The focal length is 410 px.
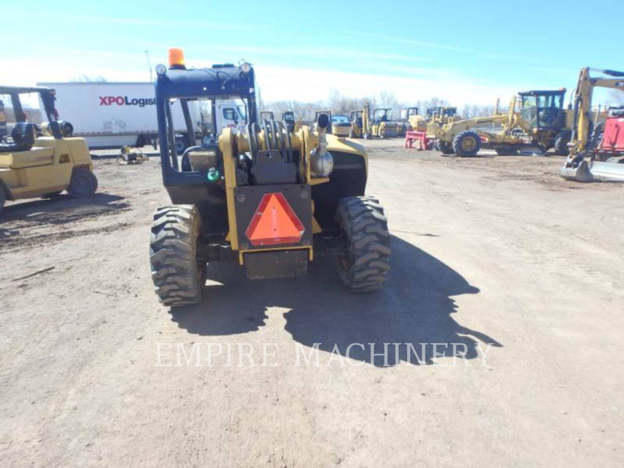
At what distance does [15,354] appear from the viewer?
3514 mm

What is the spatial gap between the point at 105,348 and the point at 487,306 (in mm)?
3650

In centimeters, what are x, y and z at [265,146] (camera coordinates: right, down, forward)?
(-44, -84, 391)

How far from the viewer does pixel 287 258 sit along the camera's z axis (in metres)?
3.92

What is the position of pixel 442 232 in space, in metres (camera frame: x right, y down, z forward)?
(2.22, -0.03, 6.96)

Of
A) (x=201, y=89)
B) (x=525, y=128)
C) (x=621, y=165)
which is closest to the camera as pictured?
(x=201, y=89)

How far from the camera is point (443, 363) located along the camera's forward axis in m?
3.23

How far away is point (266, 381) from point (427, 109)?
3989cm

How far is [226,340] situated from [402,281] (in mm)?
2223

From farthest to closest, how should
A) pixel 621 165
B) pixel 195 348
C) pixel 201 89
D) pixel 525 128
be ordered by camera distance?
pixel 525 128
pixel 621 165
pixel 201 89
pixel 195 348

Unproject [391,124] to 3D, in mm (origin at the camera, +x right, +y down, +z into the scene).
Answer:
(7693, -10628, 39562)

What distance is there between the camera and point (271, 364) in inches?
129

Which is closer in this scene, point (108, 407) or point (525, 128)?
point (108, 407)

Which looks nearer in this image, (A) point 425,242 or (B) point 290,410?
(B) point 290,410

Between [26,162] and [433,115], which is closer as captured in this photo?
[26,162]

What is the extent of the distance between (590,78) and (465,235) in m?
11.0

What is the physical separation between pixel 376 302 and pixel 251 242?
4.79ft

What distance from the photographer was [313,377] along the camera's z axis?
310cm

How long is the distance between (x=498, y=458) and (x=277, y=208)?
99.7 inches

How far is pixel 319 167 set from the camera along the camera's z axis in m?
3.93

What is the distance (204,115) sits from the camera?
22.8ft

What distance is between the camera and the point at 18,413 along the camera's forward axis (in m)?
2.78

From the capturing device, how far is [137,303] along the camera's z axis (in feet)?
14.5
